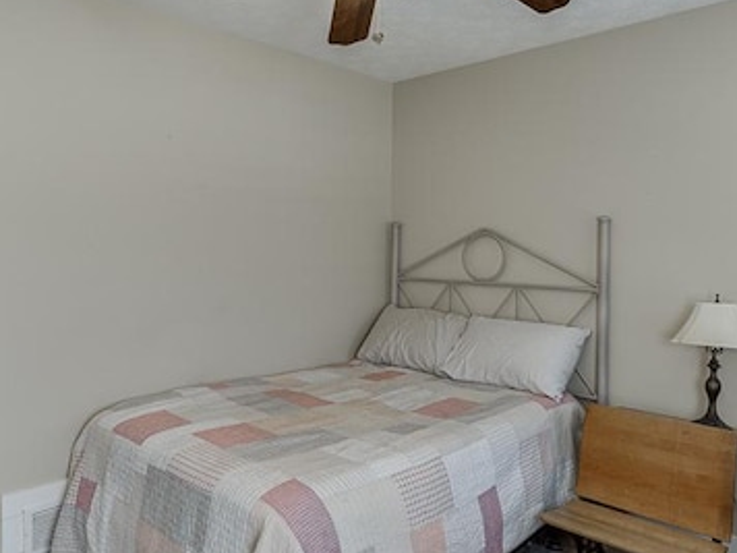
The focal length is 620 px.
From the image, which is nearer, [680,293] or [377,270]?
[680,293]

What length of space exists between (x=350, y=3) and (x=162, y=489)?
5.46 ft

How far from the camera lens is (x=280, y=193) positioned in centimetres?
338

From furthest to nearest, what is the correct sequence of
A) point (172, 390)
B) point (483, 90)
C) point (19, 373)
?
1. point (483, 90)
2. point (172, 390)
3. point (19, 373)

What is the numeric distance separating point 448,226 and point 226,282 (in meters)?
1.40

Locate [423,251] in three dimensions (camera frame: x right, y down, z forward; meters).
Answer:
(0.34, -0.16, 3.90)

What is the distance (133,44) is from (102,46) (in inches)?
5.8

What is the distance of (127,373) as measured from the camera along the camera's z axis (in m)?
2.75

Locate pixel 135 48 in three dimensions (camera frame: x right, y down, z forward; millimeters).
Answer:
(-1048, -1024, 2712)

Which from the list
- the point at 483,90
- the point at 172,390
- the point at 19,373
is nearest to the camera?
the point at 19,373

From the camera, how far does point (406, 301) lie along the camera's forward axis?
3981 millimetres

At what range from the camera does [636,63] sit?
2.97 metres

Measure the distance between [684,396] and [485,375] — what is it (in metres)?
0.88

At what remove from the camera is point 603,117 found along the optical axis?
3092 mm

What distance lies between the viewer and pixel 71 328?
2.57 metres

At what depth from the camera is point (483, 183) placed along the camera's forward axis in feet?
11.7

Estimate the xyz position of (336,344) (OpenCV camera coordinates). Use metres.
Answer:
(-0.20, 0.40, 3.75)

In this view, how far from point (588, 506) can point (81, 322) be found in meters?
2.25

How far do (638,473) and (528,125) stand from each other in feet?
5.91

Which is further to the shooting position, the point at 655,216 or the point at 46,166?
the point at 655,216

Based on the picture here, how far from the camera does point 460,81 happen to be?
11.9 ft

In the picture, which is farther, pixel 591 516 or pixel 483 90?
pixel 483 90

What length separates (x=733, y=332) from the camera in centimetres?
255
